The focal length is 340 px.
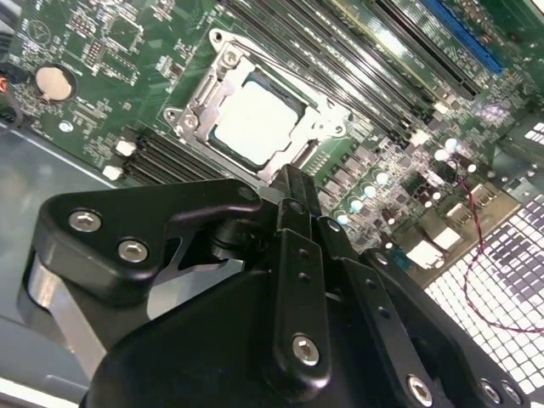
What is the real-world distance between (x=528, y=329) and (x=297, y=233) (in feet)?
0.520

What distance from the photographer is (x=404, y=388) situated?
63 millimetres

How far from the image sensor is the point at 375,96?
0.706ft

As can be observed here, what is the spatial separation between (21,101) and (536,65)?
0.983 feet

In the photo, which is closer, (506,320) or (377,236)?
(506,320)

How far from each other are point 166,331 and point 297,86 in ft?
0.597

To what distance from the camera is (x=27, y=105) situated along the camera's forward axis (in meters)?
0.216

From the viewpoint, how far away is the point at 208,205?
97 mm

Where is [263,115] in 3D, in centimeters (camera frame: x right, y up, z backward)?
(-0.5, 5.5, -21.3)

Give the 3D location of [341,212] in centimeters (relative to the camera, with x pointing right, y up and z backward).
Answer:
(5.3, -0.8, -25.4)

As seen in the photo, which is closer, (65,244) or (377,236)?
(65,244)

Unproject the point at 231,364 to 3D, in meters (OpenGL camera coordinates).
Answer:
(-0.007, -0.030, -0.062)

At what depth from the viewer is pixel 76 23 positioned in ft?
0.637

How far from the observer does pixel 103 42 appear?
19.9 cm

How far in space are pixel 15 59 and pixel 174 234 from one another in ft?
0.646

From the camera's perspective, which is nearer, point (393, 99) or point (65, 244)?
point (65, 244)

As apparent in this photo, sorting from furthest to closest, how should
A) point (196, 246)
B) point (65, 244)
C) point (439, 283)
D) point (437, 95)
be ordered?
point (439, 283), point (437, 95), point (196, 246), point (65, 244)

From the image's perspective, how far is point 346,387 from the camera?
0.066 m

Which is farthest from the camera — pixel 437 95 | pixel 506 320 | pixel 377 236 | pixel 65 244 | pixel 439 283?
pixel 377 236

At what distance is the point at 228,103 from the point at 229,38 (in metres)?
0.037

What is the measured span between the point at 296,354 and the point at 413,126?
192 millimetres

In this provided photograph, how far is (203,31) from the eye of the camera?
0.649ft

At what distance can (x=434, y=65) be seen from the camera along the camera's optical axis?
20.5cm
